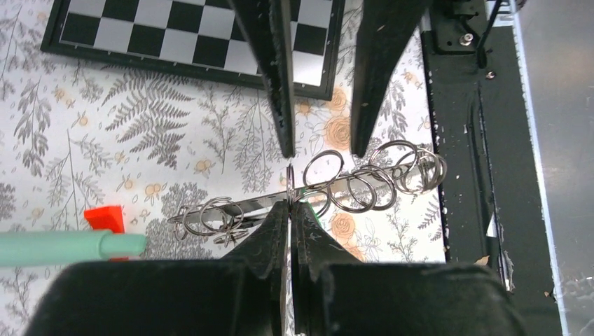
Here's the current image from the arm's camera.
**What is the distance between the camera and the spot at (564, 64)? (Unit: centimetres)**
38.3 centimetres

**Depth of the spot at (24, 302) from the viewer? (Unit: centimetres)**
30.2 centimetres

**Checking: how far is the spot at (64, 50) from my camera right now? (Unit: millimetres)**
321 millimetres

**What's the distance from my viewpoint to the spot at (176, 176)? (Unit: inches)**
13.0 inches

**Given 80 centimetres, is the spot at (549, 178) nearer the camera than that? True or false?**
True

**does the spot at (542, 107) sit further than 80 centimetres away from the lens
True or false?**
False

